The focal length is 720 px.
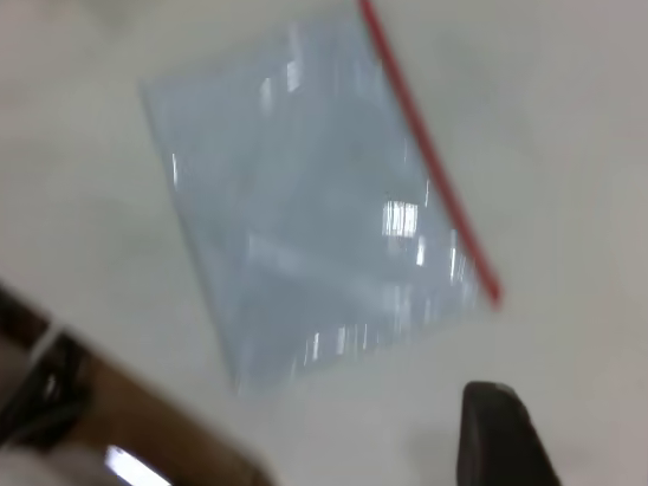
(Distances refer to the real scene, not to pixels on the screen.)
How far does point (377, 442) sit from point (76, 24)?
485 mm

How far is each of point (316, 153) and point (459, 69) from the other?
5.85 inches

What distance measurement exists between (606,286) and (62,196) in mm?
477

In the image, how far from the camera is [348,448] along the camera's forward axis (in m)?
0.58

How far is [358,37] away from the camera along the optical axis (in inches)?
26.21

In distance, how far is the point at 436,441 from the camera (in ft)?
1.88

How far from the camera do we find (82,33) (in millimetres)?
696

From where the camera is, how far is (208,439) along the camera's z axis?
589 millimetres

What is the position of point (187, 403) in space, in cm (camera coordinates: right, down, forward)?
(-11.4, 13.4, 59.9)

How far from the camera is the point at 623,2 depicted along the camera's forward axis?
2.134 ft

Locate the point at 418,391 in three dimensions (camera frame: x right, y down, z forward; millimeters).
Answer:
(75, 120, 583)

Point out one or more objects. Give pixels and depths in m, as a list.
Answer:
- bag (306, 205): 0.629 m

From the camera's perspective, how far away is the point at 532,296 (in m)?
0.59

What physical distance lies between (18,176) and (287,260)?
0.27 metres

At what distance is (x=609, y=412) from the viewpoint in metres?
0.57
